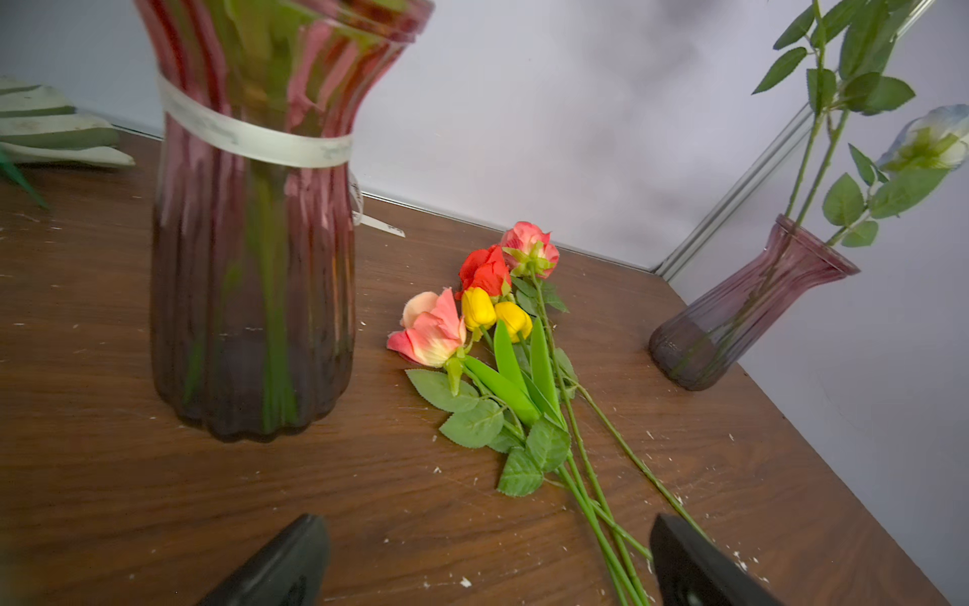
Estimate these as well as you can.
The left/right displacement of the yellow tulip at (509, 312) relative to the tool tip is 2 cm right.
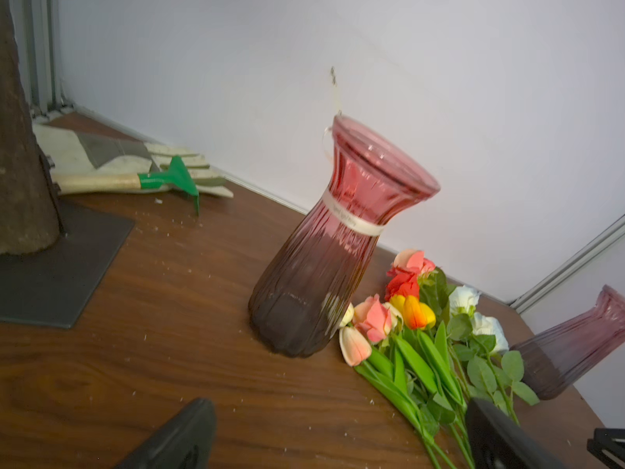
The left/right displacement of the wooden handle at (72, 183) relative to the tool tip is 29 cm left.
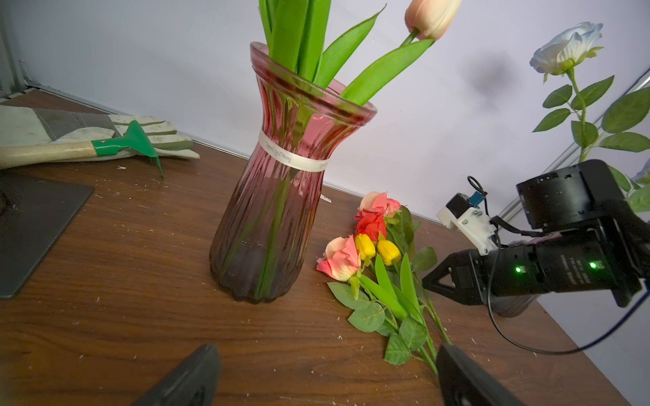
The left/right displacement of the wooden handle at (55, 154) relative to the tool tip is 31 cm left.
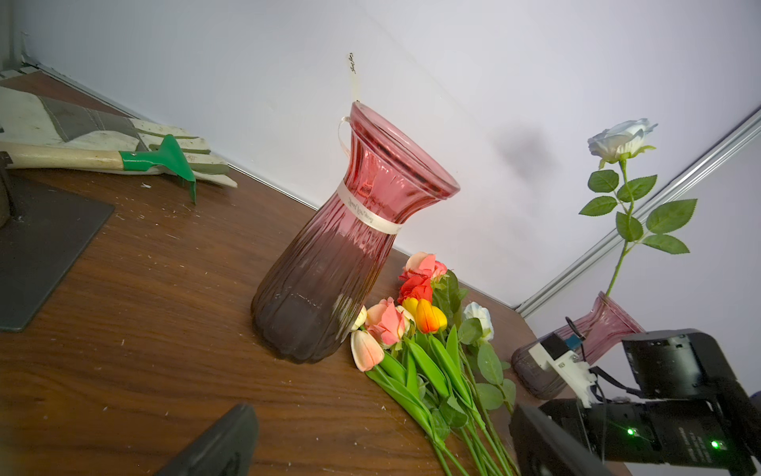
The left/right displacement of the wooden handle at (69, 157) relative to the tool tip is 30 cm left.
